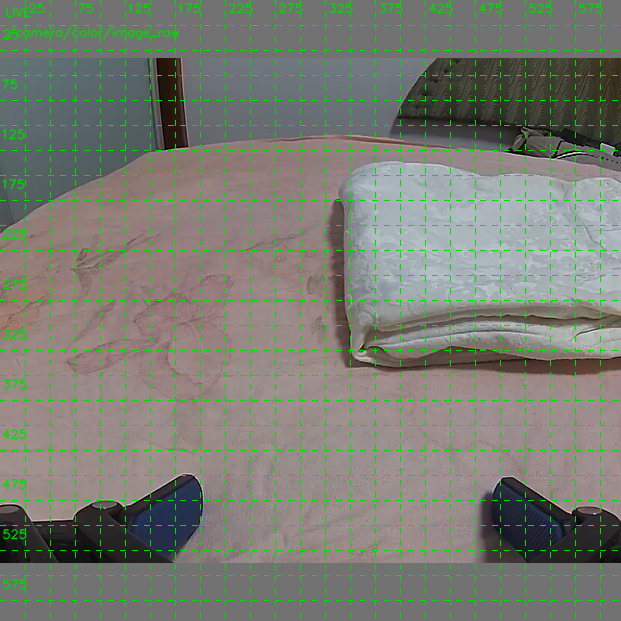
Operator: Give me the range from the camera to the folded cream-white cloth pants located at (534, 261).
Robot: 0.222 meters
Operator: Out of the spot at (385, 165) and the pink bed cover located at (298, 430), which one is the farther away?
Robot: the spot at (385, 165)
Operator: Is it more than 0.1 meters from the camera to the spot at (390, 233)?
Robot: yes
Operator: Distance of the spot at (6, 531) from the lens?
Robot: 0.072 meters
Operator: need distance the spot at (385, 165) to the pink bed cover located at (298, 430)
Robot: 0.245 meters
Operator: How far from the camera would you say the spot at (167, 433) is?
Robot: 0.160 meters
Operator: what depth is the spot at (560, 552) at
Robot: 0.066 meters
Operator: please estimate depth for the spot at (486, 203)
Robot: 0.297 meters
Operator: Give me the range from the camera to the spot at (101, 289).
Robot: 0.259 meters
